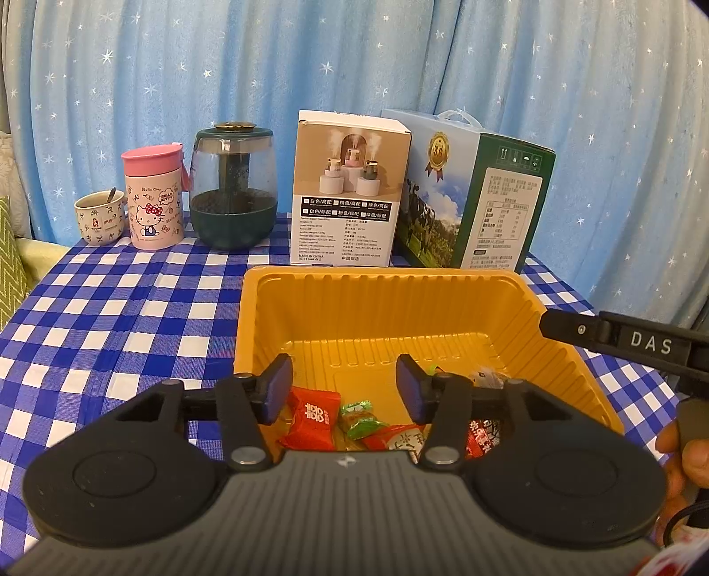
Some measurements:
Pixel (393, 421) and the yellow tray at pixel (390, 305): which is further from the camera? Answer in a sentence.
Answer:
Between pixel (393, 421) and the yellow tray at pixel (390, 305), the more distant from the lens is the yellow tray at pixel (390, 305).
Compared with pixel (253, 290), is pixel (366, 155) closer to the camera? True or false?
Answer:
False
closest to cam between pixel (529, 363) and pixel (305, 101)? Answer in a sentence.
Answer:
Measured from the camera, the closer of pixel (529, 363) and pixel (305, 101) is pixel (529, 363).
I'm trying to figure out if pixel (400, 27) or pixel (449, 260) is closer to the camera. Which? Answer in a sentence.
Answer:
In the depth comparison of pixel (400, 27) and pixel (449, 260), the closer one is pixel (449, 260).
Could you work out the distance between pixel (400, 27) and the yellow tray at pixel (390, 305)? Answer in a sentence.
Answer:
The distance separating pixel (400, 27) and the yellow tray at pixel (390, 305) is roughly 473mm.
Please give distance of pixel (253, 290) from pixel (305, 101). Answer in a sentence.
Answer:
Going straight from pixel (253, 290) to pixel (305, 101) covers 538mm.
